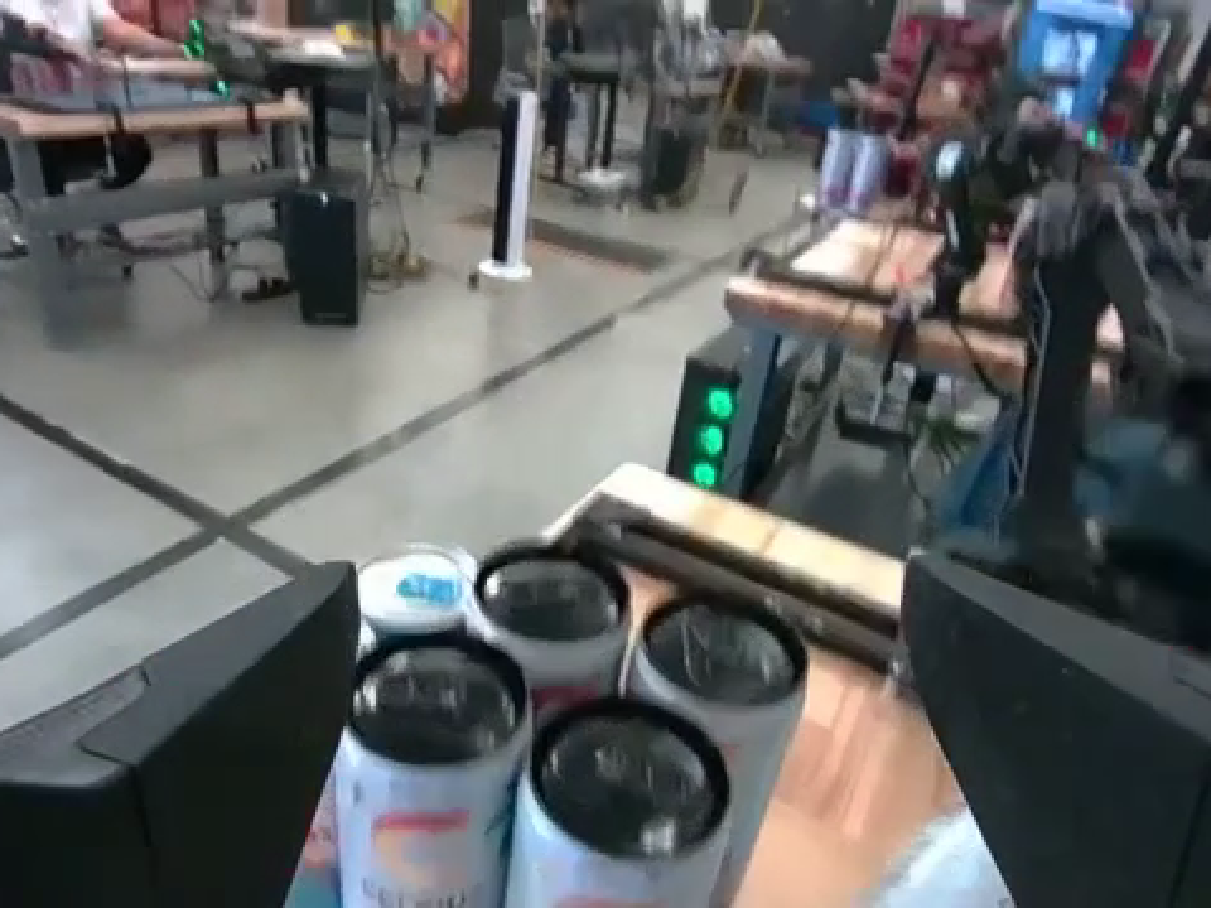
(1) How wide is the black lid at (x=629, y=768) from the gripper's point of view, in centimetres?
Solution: 5.1
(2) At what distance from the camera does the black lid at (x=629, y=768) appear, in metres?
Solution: 0.214
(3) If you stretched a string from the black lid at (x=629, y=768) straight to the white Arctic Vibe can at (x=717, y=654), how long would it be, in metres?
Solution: 0.057
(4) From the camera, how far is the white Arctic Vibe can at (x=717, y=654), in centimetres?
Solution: 25.8
